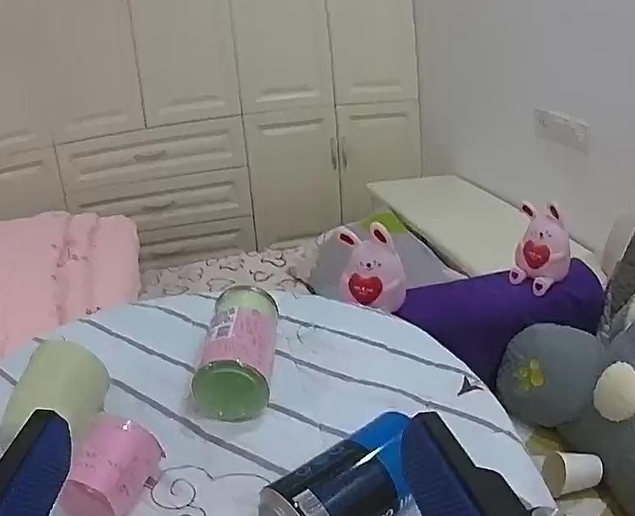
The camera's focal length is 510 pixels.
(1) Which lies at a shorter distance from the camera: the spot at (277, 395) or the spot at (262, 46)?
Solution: spot at (277, 395)
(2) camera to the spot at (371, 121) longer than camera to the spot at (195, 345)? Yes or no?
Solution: Yes
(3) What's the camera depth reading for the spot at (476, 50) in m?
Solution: 1.68
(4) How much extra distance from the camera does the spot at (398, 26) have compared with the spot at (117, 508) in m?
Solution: 1.78
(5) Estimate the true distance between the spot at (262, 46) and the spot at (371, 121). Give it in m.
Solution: 0.58
